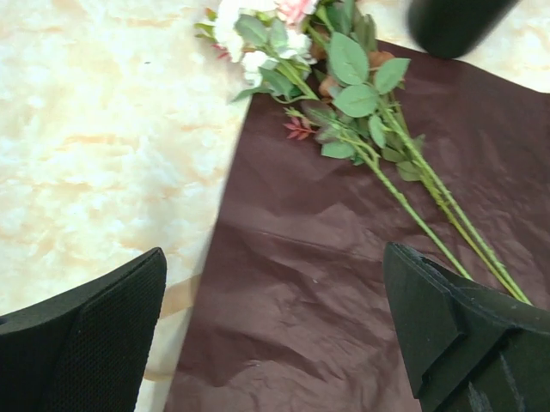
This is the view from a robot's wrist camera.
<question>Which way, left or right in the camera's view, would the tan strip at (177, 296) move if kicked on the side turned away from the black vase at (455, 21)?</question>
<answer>right</answer>
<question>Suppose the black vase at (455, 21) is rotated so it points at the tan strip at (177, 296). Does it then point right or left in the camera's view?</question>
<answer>left</answer>
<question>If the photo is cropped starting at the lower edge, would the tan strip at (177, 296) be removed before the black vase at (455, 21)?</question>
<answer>yes</answer>
